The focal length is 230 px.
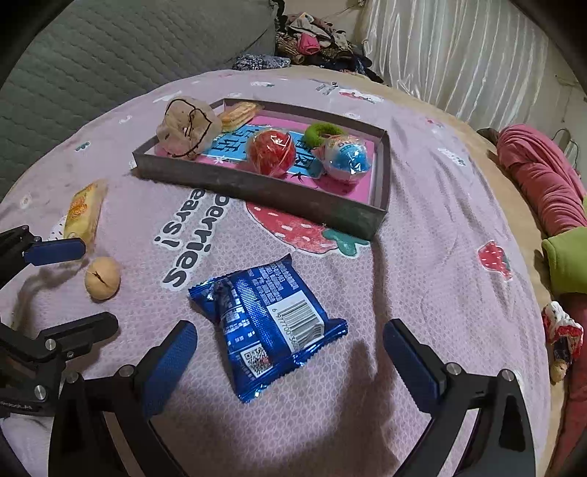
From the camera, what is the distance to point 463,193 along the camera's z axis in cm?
27.0

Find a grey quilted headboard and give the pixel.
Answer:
(92, 48)

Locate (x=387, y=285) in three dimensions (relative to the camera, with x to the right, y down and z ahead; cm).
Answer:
(7.0, 2.1, 15.3)

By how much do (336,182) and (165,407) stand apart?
250 millimetres

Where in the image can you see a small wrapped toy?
(561, 338)

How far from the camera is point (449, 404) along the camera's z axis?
0.155 ft

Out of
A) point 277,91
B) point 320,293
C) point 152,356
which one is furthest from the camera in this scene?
point 277,91

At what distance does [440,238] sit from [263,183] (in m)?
0.19

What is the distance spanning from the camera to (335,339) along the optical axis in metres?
0.12

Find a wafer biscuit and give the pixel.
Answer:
[239, 114]

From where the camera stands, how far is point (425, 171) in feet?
0.95

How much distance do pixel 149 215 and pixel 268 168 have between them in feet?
0.41

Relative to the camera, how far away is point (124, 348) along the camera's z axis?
0.10 meters

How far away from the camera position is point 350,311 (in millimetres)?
142

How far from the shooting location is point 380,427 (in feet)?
0.30

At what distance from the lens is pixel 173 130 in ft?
0.75

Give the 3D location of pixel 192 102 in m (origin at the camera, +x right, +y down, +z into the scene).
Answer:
(-0.139, -0.216, 0.239)

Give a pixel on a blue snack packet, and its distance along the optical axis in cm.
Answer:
(270, 323), 10.8 cm

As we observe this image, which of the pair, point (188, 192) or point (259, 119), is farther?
point (259, 119)

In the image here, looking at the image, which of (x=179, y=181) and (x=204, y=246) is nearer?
(x=204, y=246)

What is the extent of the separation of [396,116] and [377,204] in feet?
1.37
